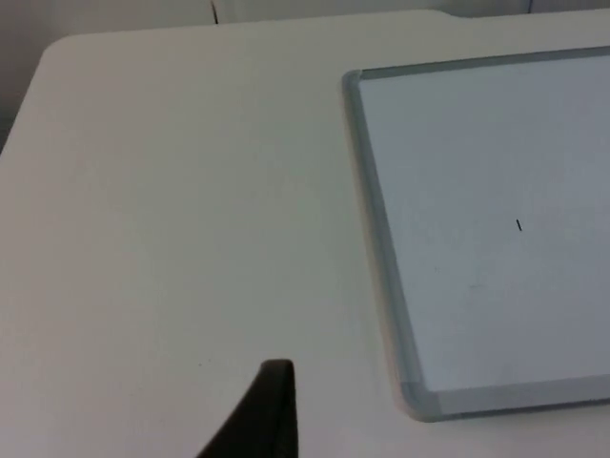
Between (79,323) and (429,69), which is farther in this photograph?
(429,69)

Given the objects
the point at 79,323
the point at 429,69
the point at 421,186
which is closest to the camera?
the point at 79,323

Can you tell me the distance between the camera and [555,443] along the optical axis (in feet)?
1.237

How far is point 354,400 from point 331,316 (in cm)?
6.9

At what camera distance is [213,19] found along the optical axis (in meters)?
0.719

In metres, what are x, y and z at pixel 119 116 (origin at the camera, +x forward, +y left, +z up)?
(0.613, 0.197, 0.127)

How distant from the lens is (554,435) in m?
0.380

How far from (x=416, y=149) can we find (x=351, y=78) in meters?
0.130

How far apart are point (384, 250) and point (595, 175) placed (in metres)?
0.206

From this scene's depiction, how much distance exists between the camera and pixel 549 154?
0.543 m

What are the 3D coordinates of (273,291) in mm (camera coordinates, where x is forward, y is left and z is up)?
(462, 29, -41)

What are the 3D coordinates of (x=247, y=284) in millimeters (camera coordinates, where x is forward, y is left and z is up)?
(467, 49, -36)

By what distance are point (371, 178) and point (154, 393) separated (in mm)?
264

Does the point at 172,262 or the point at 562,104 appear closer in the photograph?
the point at 172,262

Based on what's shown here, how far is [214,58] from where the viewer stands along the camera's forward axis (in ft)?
2.211

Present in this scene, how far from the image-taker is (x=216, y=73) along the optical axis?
0.654 meters

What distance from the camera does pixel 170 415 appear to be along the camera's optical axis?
0.398m

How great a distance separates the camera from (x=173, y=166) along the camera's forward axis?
0.560 meters

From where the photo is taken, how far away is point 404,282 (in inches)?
18.12

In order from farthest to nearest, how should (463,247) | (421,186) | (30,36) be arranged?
(30,36) → (421,186) → (463,247)

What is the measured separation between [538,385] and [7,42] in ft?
2.292

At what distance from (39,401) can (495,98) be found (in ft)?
1.615
